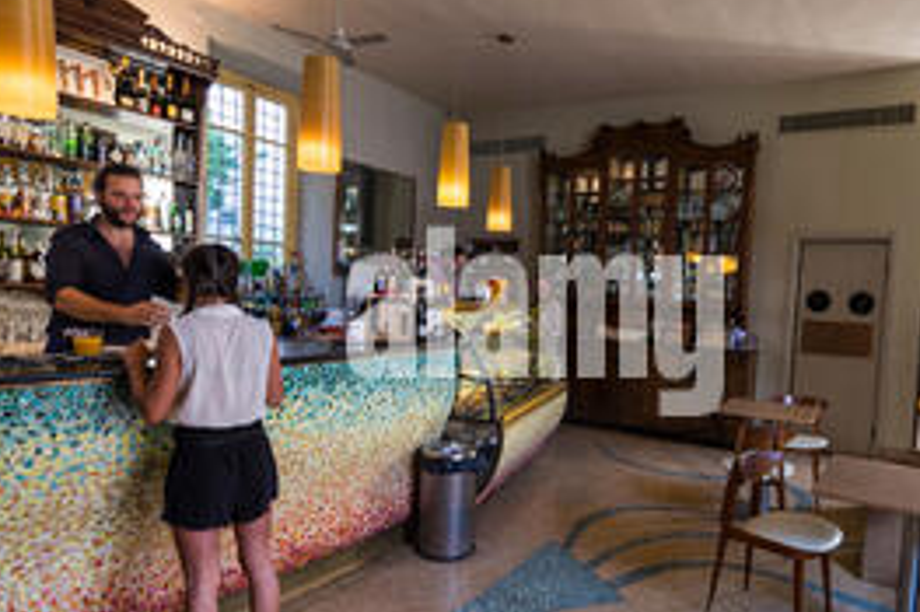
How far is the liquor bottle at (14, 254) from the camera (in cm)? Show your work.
Edges: (12, 230), (17, 286)
Real size: about 35.5 cm
Size in pixels = sqrt((17 - 12)^2 + (286 - 230)^2) = 56 px
Focal length: about 670 px
Depth = focal length * real size / size in pixels = 670 * 35.5 / 56 = 424.7 cm
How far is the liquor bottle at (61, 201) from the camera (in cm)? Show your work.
Edges: (61, 179), (59, 224)
Real size: about 29.5 cm
Size in pixels = sqrt((61 - 59)^2 + (224 - 179)^2) = 45 px
Depth = focal length * real size / size in pixels = 670 * 29.5 / 45 = 439.2 cm
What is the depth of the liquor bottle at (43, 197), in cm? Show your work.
Edges: (41, 175), (41, 221)
Real size: about 29.7 cm
Size in pixels = 221 - 175 = 46 px
Depth = focal length * real size / size in pixels = 670 * 29.7 / 46 = 432.6 cm
